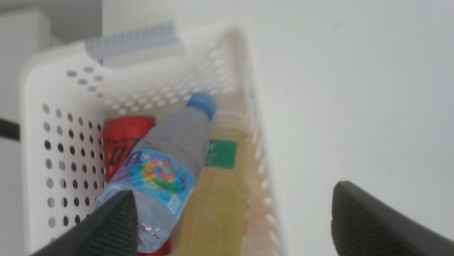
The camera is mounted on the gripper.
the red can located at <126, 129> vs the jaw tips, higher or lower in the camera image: higher
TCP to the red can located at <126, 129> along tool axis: 20.9 centimetres
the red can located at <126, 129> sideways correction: left by 10.7 centimetres
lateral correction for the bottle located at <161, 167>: left
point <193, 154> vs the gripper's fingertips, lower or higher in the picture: higher
